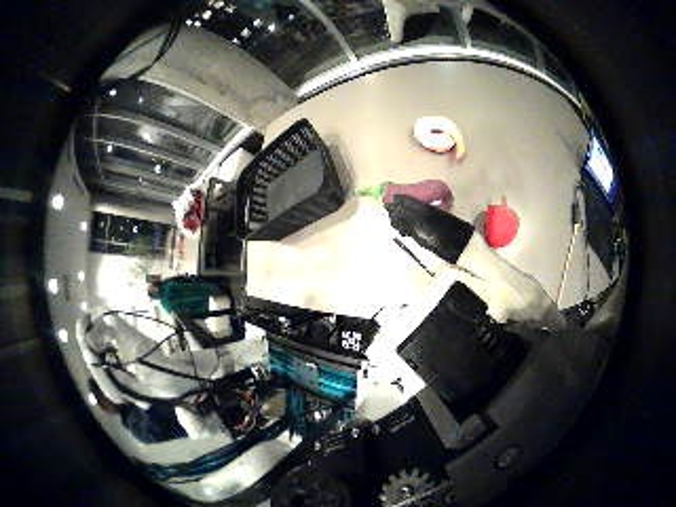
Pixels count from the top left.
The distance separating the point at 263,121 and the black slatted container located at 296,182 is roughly 140 cm.
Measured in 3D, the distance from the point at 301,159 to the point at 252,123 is 139 cm.
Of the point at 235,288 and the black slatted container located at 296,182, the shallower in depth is the black slatted container located at 296,182.
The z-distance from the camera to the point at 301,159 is 55 cm.
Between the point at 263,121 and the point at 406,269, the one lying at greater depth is the point at 263,121.
